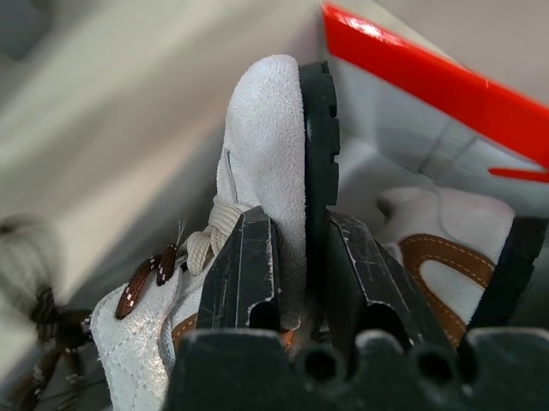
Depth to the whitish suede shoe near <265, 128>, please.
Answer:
8.1 centimetres
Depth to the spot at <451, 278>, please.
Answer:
10.7 centimetres
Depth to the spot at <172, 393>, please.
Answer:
4.9 centimetres
